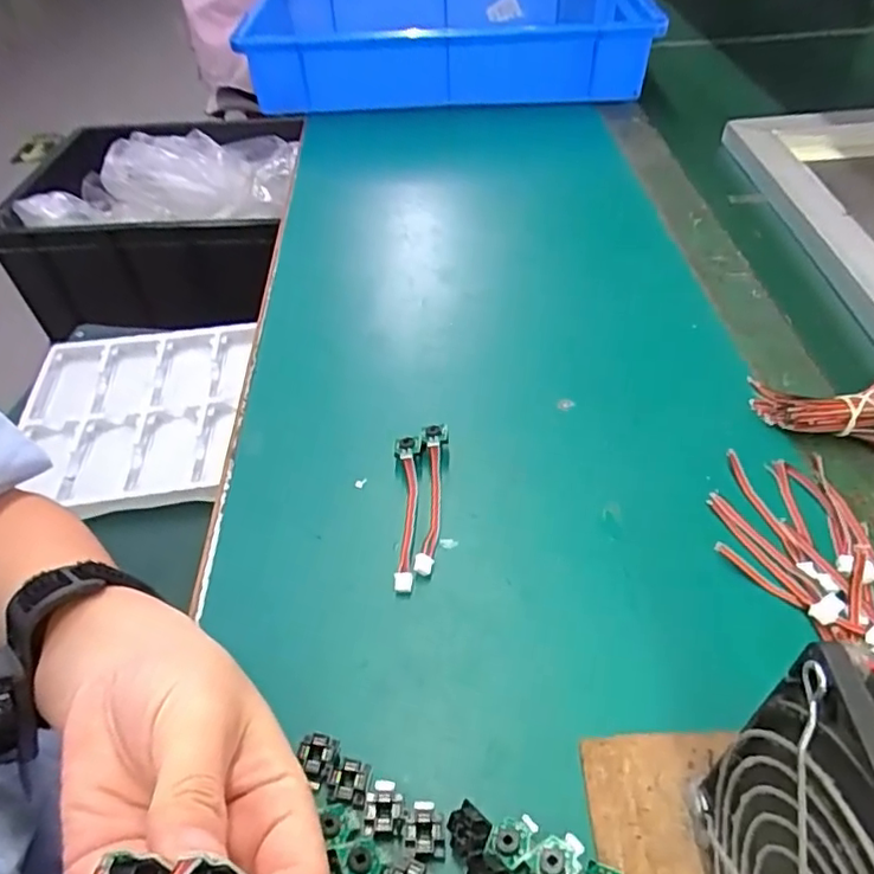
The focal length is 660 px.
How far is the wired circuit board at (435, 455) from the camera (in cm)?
33.0
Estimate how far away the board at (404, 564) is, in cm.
32.5
